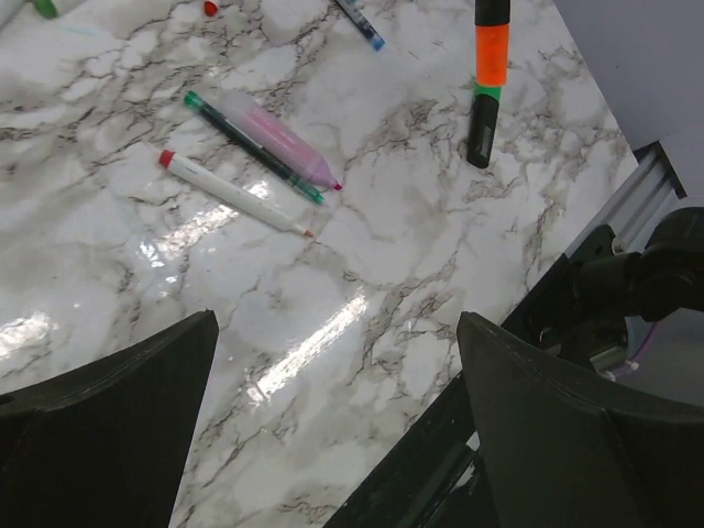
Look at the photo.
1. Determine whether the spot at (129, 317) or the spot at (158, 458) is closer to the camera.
the spot at (158, 458)
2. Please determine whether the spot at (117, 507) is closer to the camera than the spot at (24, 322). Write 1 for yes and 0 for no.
1
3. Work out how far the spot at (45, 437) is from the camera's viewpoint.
68 millimetres
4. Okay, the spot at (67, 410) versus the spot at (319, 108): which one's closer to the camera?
the spot at (67, 410)
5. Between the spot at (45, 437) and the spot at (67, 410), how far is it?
6 millimetres
